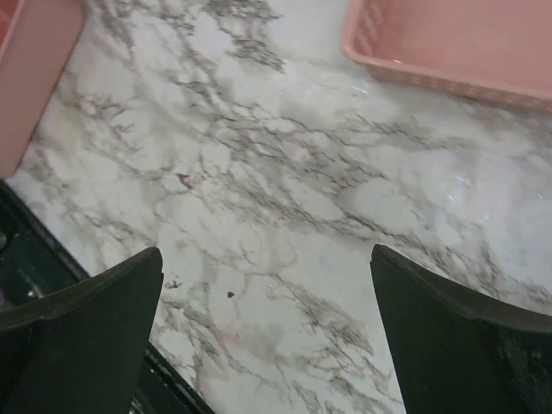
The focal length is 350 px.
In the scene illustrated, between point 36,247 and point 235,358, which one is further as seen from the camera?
point 36,247

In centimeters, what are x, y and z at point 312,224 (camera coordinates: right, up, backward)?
(3.9, -1.9, -37.0)

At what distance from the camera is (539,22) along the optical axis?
281mm

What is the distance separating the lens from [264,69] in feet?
1.23

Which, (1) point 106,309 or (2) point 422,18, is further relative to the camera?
(2) point 422,18

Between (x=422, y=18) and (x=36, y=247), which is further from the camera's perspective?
(x=36, y=247)

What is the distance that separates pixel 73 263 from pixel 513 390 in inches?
22.11

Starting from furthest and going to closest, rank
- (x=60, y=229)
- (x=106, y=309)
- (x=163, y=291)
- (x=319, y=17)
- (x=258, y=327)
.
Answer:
(x=60, y=229) → (x=163, y=291) → (x=258, y=327) → (x=319, y=17) → (x=106, y=309)

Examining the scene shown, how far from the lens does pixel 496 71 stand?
11.61 inches

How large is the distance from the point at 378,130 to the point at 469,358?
0.959 ft

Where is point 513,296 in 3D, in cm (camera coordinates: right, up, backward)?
(21.3, -8.0, -30.8)

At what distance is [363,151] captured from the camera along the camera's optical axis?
34.5 cm

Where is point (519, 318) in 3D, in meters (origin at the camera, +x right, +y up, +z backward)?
(0.049, -0.023, -0.070)

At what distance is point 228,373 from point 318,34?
15.60 inches

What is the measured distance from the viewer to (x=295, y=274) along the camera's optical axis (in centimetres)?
38.2

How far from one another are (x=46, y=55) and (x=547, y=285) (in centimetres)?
60.1

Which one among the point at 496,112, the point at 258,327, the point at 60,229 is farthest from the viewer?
the point at 60,229

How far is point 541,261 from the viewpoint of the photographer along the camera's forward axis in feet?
0.98

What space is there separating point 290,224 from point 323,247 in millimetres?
43

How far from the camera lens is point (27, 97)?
1.484 feet

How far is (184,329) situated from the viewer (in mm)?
444

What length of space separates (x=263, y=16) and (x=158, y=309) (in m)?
0.37

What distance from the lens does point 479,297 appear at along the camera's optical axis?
3.45 inches
